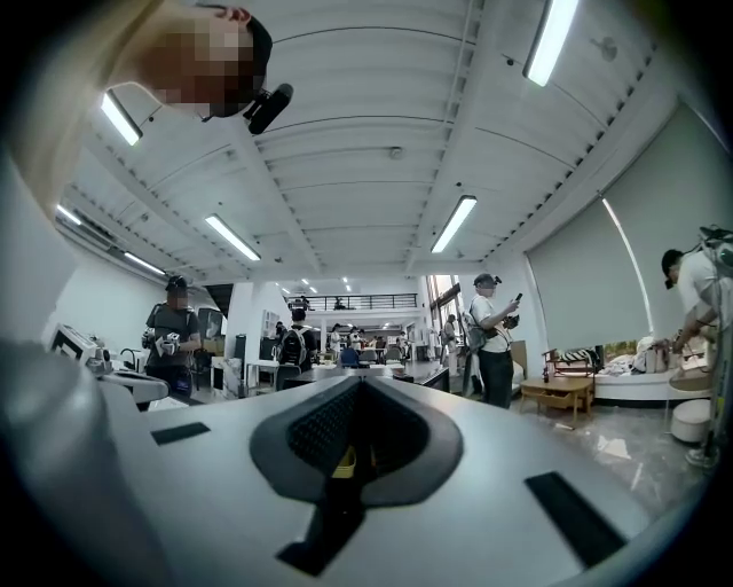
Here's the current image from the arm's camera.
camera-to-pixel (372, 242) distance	3.0 m.
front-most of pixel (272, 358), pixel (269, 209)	Pixel (269, 209).
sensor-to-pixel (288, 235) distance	2.7 m.
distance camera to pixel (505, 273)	3.0 m.
